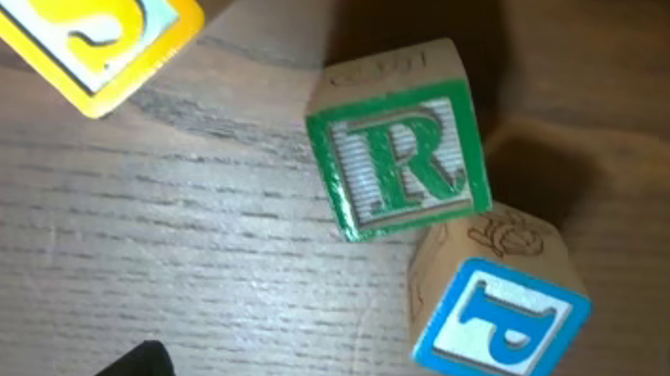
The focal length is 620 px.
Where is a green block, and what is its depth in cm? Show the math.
Position in the image: (392, 131)
Endpoints: (317, 161), (475, 122)
Span in pixels = √((475 − 317)² + (161 − 122)²) = 163 px
Real span ≈ 2.9 cm
Depth = focal length × real span / span in pixels = 620 × 2.9 / 163 = 11.0 cm
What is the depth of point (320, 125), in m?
0.108
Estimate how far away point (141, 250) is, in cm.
15.2
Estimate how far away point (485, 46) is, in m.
0.135
